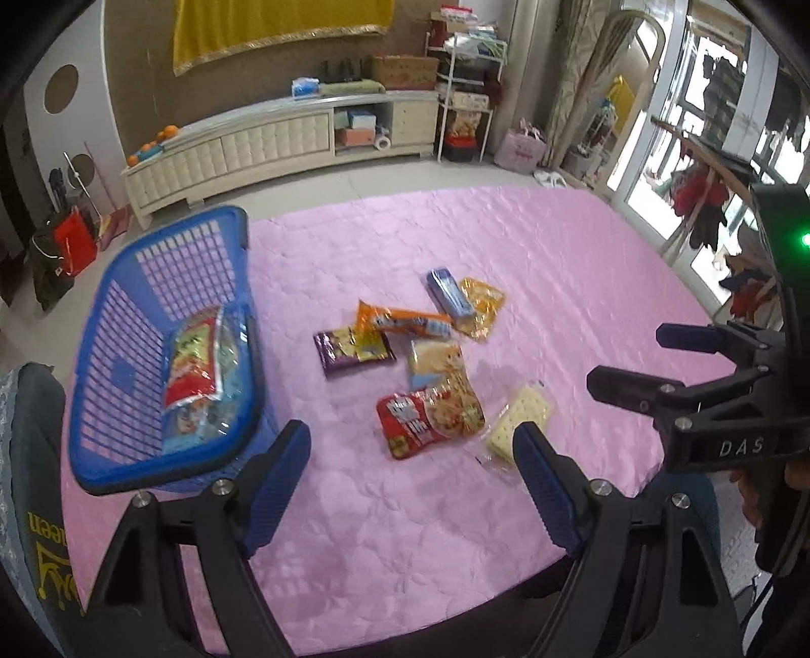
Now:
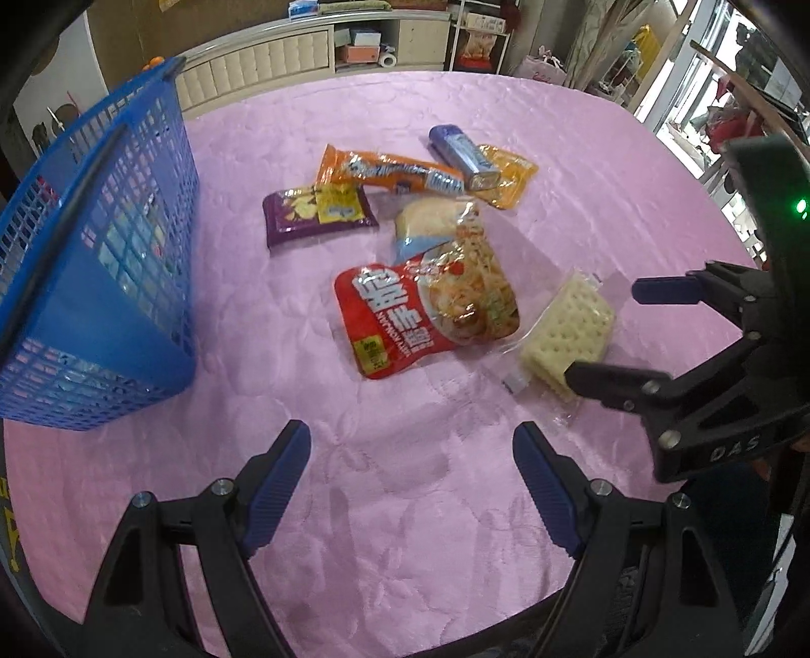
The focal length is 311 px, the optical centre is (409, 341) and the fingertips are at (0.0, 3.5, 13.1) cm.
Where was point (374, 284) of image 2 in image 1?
[400, 407]
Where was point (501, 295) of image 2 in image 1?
[473, 408]
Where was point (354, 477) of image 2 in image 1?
[391, 514]
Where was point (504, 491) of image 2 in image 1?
[478, 521]
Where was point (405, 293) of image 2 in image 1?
[417, 412]
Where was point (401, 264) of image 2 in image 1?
[414, 393]
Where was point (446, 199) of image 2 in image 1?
[440, 343]
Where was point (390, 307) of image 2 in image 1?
[409, 420]
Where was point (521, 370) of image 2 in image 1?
[486, 450]
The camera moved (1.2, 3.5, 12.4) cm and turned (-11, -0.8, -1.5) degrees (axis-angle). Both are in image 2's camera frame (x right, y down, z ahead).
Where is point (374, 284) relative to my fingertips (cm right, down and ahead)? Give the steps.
Same point in image 1: (400, 407)
Lens distortion: small
With the camera's turn undone = (400, 407) rotated by (11, 0.8, 1.5) degrees = (404, 346)
Parallax in y = 346 - 284 = 62 px
Pixels from centre = 346 - 341 = 5 px
Depth = (focal length * move down - pixels from centre * move ahead) / parallax = (311 * 3.5 - 5 * 12.4) / 62 = (1088.5 - 62) / 62 = 1026.5 / 62 = 16.6 cm
Right of the camera = (x - centre x) * depth / focal length = (374 - 409) * 16.6 / 311 = -1.9 cm
Down from the camera = (y - centre y) * depth / focal length = (284 - 341) * 16.6 / 311 = -3.0 cm
Offset = (right, down, depth) - fingertips = (-1.9, -3.0, 16.6) - (0.0, 3.5, 13.1) = (-1.9, -6.5, 3.5) cm
Would closing now pinch that exact spot? no
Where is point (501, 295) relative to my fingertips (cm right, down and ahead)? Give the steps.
Same point in image 1: (473, 408)
Lens distortion: too large to triangulate
Estimated depth: about 17.0 cm
Right of the camera: about 5.2 cm
Down from the camera: about -2.6 cm
Offset = (right, down, depth) - fingertips = (5.2, -2.6, 17.0) - (0.0, 3.5, 13.1) = (5.2, -6.1, 3.9) cm
Would closing now pinch that exact spot? no
